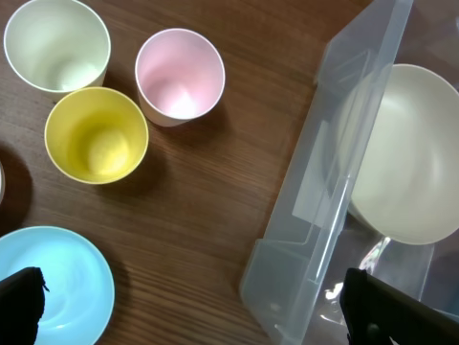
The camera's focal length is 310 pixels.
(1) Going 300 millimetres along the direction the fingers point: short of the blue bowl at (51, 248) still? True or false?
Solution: false
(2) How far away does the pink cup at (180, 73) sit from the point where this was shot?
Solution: The distance between the camera and the pink cup at (180, 73) comes out to 323 millimetres.
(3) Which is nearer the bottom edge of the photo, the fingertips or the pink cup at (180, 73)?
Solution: The fingertips are closer to the bottom edge than the pink cup at (180, 73).
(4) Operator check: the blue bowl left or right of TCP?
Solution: Aligning the TCP with the blue bowl requires a shift to the left.
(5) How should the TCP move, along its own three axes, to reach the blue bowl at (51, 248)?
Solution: In the gripper's own frame, the offset from the fingertips to the blue bowl at (51, 248) is 139 millimetres left, 125 millimetres down and 166 millimetres forward.
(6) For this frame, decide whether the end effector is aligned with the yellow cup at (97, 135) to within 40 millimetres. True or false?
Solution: false
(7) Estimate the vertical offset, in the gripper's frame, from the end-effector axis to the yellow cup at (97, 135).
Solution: The TCP, moving up or down in the gripper's frame to center on the yellow cup at (97, 135), needs to go 33 millimetres down.
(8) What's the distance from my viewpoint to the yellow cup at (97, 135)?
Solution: The yellow cup at (97, 135) is at a depth of 316 millimetres.
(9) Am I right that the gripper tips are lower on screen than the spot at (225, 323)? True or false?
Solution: False.
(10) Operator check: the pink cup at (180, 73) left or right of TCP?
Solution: In this image, the pink cup at (180, 73) sits on the gripper's left.
